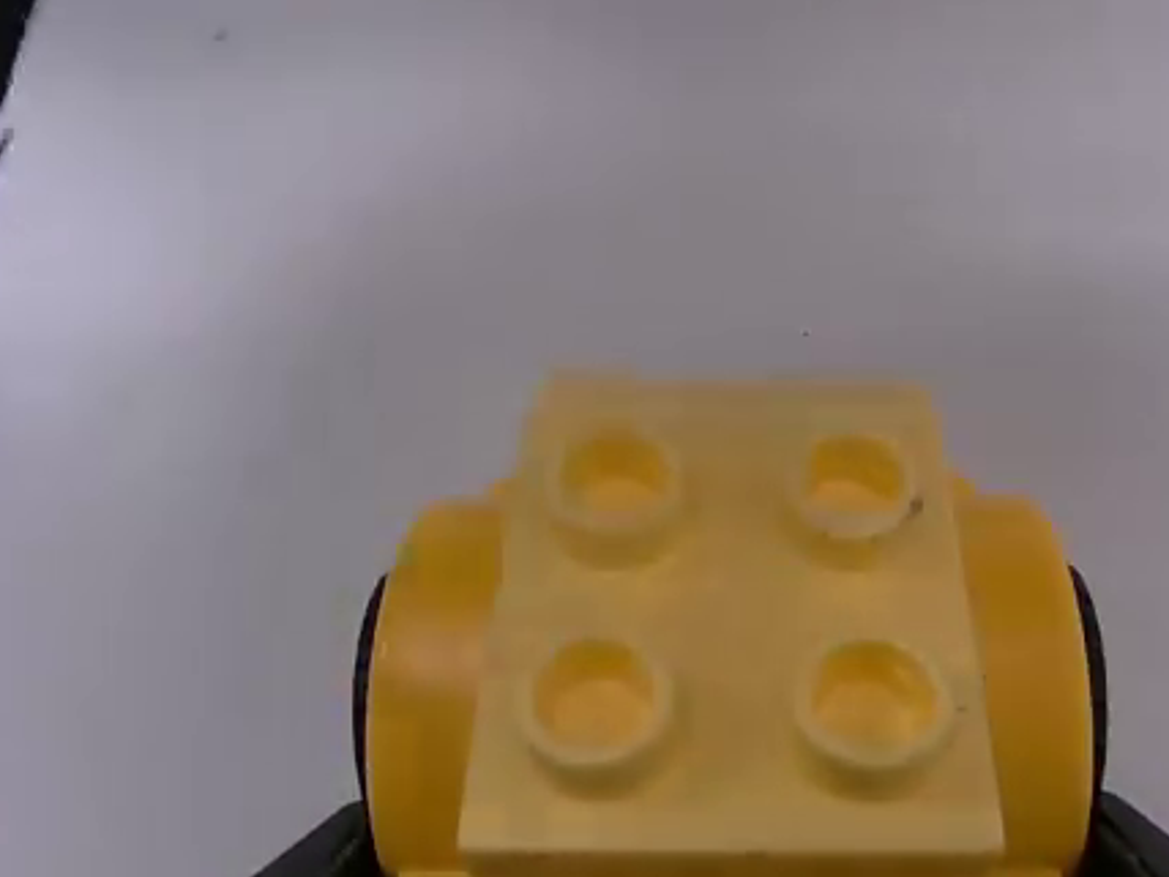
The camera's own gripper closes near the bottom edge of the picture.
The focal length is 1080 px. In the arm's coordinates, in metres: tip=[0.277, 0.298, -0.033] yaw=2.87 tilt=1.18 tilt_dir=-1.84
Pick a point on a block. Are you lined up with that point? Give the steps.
Block: at (733, 741)
Where the gripper would land if lowered straight down: (735, 861)
Error right in the picture ≈ 0.001 m
Error up in the picture ≈ -0.006 m (measured in the arm's xy plane; from this camera angle, the point appears above the landing spot)
Picture right, in the arm's axes = (cos(yaw), sin(yaw)) = (cos(2.87), sin(2.87)) = (-0.963, 0.268)
Picture up, in the arm's axes = (-sin(yaw), cos(yaw)) = (-0.268, -0.963)
Move = error right * picture right + error up * picture up = 0.001 * (-0.963, 0.268) + (-0.006) * (-0.268, -0.963) = (0.001, 0.006) m
New position = tip + move = (0.277, 0.298) + (0.001, 0.006) = (0.278, 0.304) m
Length of the move = sqrt(0.001^2 + 0.006^2) = 0.006 m
Lined up (within 0.02 m)? 0.006 < 0.02, so yes
